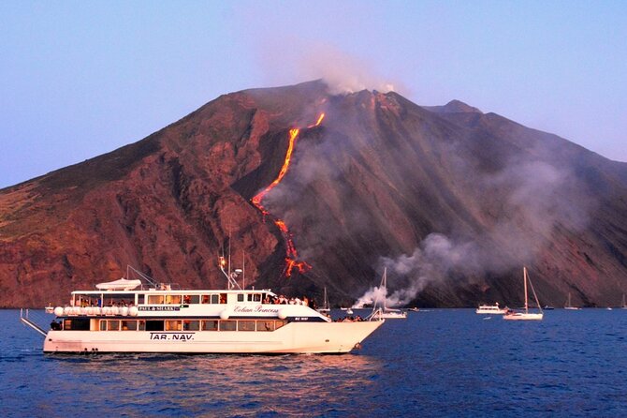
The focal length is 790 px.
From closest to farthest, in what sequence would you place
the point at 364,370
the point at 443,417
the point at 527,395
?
1. the point at 443,417
2. the point at 527,395
3. the point at 364,370

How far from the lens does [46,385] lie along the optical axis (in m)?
53.1

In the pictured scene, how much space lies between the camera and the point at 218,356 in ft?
214

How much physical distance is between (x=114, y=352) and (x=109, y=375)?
940 centimetres

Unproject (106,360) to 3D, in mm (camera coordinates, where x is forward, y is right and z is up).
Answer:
(64938, -16987, -12386)

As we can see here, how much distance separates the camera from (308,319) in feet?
209

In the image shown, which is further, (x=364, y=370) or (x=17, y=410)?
(x=364, y=370)

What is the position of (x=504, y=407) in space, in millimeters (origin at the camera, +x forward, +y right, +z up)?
(45875, 11079, -11459)

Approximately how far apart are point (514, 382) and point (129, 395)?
1054 inches

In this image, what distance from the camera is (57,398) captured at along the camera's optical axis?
48.1 metres

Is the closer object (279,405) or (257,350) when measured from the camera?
(279,405)

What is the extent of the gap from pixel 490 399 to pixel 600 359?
30.5 m

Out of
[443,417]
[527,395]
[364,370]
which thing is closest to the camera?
[443,417]

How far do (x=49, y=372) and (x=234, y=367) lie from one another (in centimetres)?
1391

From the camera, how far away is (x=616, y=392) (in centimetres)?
5197

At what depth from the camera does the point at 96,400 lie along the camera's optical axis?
47.1 meters

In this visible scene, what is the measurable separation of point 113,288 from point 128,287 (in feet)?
4.92

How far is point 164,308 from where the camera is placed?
65.5 metres

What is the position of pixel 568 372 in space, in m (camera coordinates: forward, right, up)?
(62.97, 20.26, -12.98)

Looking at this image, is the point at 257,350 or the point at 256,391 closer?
the point at 256,391

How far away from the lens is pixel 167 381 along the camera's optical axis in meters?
53.4

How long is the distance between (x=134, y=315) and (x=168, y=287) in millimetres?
3745

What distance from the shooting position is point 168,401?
46.3 meters
